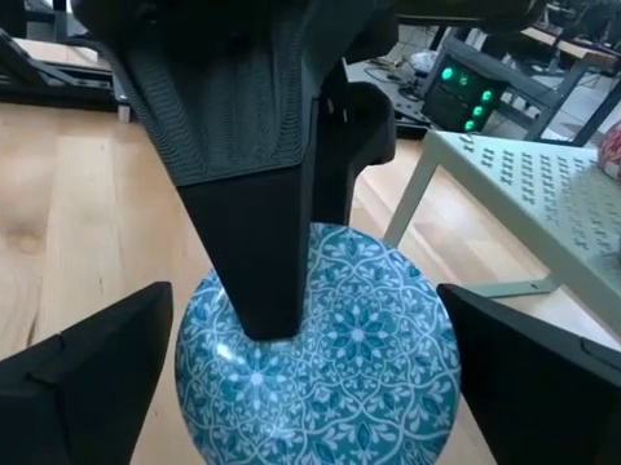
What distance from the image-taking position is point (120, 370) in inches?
2.92

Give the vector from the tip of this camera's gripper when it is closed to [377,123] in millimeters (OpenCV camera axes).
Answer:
(24, -58, 45)

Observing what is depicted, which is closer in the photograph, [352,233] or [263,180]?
[263,180]

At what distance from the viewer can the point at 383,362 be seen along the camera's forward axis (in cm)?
8.5

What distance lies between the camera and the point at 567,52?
292.0 centimetres

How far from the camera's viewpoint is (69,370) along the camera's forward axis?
59mm

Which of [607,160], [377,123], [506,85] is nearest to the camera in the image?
[377,123]

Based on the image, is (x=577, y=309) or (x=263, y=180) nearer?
(x=263, y=180)

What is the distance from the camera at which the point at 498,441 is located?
0.283ft

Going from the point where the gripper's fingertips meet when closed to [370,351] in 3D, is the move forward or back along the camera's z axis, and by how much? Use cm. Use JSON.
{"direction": "back", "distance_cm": 2.4}

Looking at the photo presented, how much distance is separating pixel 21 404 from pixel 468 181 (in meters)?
0.227

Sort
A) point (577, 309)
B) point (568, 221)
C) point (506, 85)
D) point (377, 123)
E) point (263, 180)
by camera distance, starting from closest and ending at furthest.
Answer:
point (263, 180)
point (377, 123)
point (568, 221)
point (577, 309)
point (506, 85)

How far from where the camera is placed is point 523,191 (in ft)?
0.739

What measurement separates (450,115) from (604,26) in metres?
1.045

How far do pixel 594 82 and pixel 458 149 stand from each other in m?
3.484

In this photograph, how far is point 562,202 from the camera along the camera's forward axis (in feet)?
0.755

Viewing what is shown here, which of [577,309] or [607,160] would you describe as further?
[577,309]

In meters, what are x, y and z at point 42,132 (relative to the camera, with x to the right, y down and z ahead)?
(-0.251, -0.094, 0.366)

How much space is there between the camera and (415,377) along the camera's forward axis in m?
0.085

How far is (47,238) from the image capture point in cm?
27.3

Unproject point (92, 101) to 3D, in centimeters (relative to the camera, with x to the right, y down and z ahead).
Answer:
(-22.9, -13.8, 41.7)

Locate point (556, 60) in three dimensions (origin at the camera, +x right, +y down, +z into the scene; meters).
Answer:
(1.687, -1.192, 3.046)

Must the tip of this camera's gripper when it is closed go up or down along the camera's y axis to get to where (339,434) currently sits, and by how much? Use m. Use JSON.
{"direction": "down", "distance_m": 0.021}

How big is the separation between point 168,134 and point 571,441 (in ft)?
0.278

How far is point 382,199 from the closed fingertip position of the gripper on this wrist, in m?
0.365

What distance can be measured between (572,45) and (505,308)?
3.454 m

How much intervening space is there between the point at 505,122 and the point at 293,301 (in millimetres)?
3720
